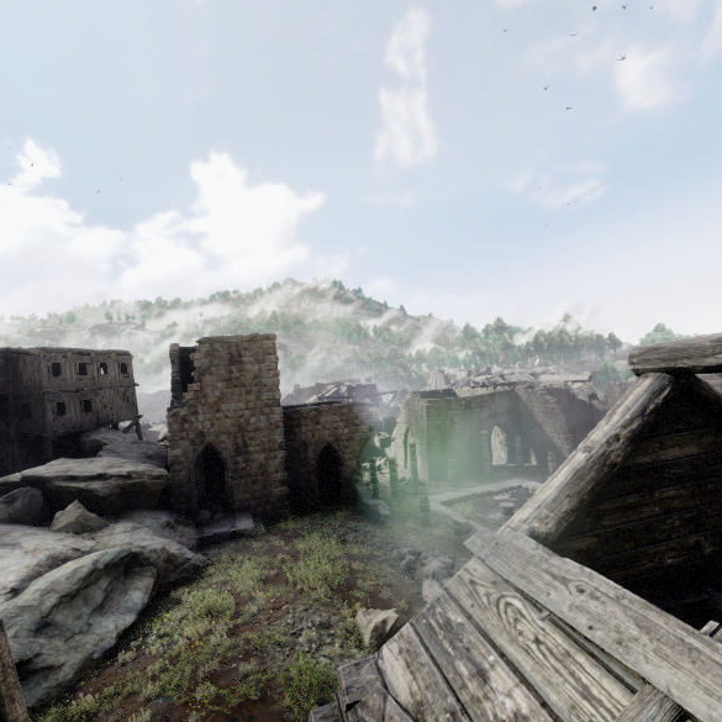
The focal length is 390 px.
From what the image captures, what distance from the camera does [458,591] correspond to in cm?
378

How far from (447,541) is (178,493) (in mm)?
14240

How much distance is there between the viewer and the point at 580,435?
41641mm

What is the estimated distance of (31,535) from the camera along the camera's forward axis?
47.3 feet

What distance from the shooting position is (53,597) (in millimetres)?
10511

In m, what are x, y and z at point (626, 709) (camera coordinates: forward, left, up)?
(2.32, -1.53, -2.02)

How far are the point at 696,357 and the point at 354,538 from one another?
657 inches

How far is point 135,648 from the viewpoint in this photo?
33.5 feet

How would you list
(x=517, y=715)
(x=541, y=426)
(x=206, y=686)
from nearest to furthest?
(x=517, y=715)
(x=206, y=686)
(x=541, y=426)

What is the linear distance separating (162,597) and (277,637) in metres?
5.72

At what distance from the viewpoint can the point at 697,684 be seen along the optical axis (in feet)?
7.08

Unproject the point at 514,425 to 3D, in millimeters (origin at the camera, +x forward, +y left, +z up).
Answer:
(38240, -14584, -6263)

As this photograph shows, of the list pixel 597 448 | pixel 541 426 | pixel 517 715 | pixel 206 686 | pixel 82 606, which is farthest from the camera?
pixel 541 426

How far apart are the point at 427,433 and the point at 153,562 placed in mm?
23803

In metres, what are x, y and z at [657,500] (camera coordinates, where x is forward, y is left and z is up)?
(4.72, -3.46, -1.65)

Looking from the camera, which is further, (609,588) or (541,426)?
(541,426)

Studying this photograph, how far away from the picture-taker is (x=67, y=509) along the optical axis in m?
16.3

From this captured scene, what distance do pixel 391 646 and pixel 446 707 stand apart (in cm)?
85

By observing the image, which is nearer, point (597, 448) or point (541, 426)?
point (597, 448)

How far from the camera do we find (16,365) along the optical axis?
25603 millimetres

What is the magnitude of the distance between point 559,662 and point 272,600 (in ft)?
38.7

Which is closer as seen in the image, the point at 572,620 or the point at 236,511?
the point at 572,620

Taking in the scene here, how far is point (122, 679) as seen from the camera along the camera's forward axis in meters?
9.02
